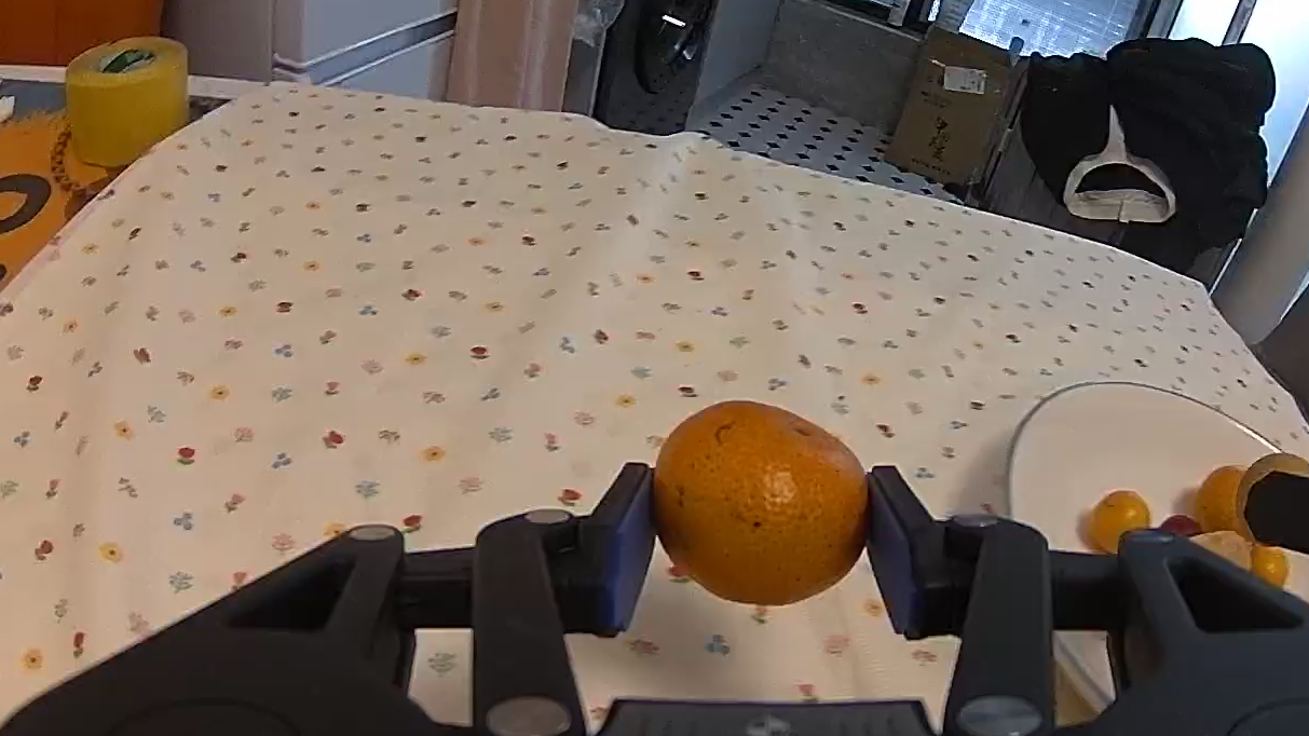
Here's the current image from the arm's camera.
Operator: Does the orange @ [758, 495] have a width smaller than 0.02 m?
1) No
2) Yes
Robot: 1
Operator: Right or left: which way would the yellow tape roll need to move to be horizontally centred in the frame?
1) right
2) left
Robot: 1
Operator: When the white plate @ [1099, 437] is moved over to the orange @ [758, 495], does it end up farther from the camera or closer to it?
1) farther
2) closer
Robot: 2
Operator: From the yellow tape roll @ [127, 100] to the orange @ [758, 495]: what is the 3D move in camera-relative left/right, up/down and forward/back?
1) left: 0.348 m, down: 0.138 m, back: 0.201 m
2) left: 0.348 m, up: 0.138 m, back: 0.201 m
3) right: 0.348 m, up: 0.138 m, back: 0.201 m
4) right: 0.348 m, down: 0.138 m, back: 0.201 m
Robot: 4
